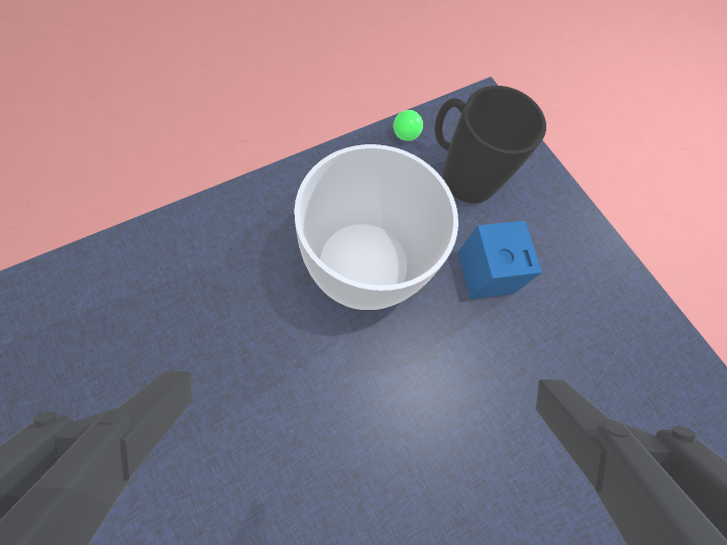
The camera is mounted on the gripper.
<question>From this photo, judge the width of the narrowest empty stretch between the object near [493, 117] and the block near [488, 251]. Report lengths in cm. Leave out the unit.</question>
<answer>5.9</answer>
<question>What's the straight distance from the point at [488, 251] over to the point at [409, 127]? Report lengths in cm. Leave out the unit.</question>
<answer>20.9</answer>
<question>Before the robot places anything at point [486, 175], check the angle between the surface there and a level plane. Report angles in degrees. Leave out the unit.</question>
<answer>87</answer>
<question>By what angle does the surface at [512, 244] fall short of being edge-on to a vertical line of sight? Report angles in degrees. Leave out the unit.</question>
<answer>89</answer>
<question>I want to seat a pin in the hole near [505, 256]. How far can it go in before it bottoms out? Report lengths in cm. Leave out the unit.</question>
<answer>0.4</answer>
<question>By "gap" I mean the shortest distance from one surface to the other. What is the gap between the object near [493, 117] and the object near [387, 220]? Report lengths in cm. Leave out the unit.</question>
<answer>7.3</answer>
